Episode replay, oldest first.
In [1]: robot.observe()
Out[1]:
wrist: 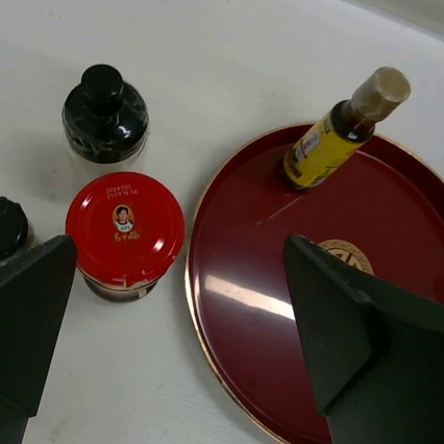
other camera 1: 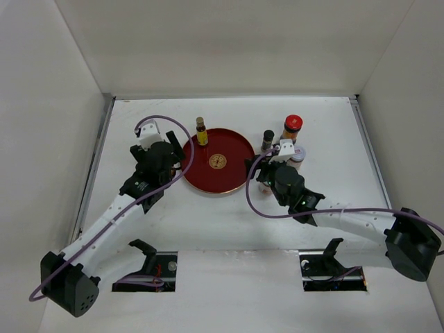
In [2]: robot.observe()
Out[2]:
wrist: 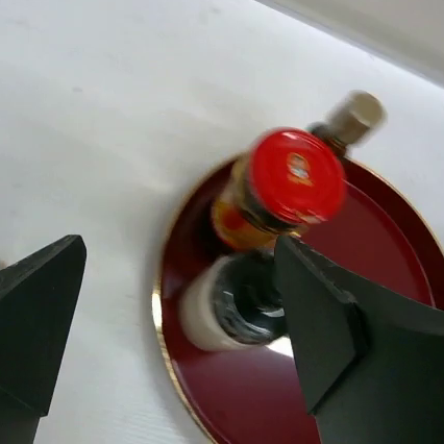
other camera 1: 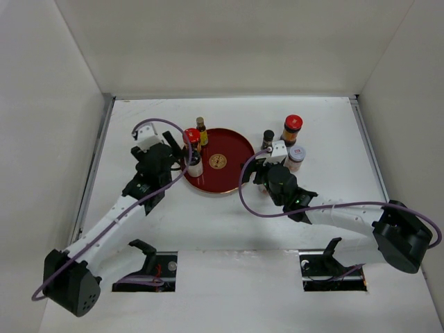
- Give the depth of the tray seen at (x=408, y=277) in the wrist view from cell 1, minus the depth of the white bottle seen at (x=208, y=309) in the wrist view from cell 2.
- 133 mm.
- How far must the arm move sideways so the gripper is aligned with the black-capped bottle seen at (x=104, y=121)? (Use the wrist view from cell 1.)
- Left by 51 mm.
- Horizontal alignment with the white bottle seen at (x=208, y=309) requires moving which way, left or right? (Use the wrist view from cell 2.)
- Right.
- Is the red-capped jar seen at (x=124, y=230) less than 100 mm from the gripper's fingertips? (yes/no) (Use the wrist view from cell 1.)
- Yes.
